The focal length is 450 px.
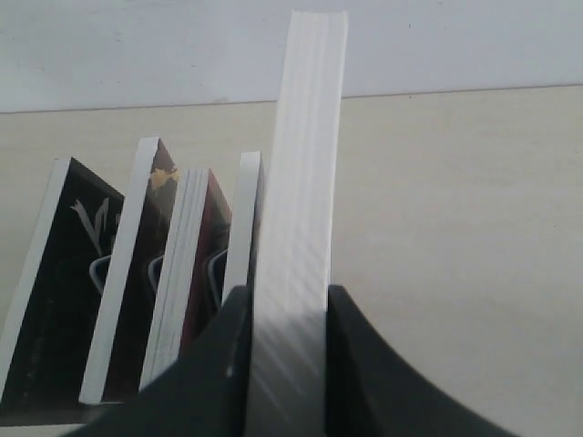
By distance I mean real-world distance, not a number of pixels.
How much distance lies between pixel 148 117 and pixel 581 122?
0.478 meters

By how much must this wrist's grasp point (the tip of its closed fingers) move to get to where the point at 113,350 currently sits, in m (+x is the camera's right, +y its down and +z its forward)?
(-0.088, 0.044, 0.107)

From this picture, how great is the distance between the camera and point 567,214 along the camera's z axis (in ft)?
1.394

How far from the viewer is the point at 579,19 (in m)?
0.397

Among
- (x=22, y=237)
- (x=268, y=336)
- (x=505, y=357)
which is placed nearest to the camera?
(x=268, y=336)

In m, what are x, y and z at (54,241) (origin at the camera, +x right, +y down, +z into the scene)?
(-0.134, 0.024, 0.258)

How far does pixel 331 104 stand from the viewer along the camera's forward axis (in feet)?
0.384

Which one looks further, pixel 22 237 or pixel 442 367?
pixel 22 237

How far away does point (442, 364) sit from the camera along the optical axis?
387 millimetres

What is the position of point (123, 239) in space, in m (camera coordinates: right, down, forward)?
(-0.093, 0.023, 0.251)

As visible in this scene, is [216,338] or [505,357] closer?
[216,338]

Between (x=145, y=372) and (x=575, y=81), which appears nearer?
(x=145, y=372)

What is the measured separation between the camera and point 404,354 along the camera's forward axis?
15.55 inches

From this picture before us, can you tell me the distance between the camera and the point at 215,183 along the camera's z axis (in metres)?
0.271

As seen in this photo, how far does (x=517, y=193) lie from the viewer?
441mm

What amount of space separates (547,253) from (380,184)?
0.537ft

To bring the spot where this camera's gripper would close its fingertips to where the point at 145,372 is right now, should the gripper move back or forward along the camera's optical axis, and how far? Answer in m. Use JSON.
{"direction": "forward", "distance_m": 0.092}

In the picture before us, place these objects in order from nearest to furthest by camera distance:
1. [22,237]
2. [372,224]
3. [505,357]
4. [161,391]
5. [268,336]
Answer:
[161,391] → [268,336] → [505,357] → [372,224] → [22,237]

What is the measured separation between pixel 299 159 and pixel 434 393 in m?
0.061

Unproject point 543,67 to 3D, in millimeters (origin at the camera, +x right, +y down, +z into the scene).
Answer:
(254, -132, 455)

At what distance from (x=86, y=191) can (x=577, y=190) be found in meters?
0.429

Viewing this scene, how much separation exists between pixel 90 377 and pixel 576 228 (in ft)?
1.365

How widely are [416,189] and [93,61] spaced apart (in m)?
0.369

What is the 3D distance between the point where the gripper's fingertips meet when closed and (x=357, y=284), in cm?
31.7

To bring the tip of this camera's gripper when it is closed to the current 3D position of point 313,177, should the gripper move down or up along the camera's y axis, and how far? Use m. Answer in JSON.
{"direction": "up", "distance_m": 0.037}

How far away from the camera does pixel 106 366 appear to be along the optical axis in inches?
8.78

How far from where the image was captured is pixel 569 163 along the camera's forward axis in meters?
0.446
